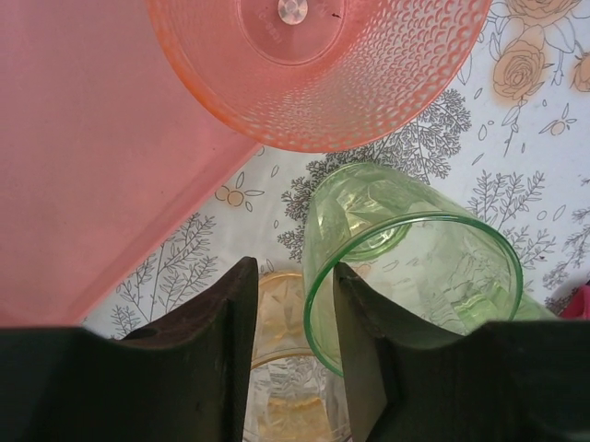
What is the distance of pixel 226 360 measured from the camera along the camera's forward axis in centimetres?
7.9

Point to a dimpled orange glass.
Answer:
(323, 64)

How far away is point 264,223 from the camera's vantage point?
0.707 ft

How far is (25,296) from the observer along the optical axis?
223 mm

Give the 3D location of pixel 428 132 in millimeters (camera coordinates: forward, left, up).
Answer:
(197, -75, 49)

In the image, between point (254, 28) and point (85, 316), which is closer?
point (254, 28)

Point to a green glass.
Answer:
(411,266)

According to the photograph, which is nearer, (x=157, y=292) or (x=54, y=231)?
(x=54, y=231)

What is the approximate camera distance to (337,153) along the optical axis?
19.9cm

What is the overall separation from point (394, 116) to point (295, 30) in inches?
3.74

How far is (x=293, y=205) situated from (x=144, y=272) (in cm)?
10.3

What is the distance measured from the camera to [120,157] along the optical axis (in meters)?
0.188

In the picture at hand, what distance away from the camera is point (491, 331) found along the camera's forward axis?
0.036m

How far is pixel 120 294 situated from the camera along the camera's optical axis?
23.2 cm

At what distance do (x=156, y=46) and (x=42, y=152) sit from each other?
0.081 meters

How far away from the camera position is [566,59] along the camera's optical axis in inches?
7.25

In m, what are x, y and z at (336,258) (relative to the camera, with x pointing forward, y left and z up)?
(0.120, -0.015, -0.012)

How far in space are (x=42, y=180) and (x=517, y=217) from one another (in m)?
0.278

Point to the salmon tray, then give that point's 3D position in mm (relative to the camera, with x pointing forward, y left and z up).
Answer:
[92,157], at (187, 104, 33)

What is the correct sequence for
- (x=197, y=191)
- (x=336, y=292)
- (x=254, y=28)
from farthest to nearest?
(x=197, y=191), (x=254, y=28), (x=336, y=292)
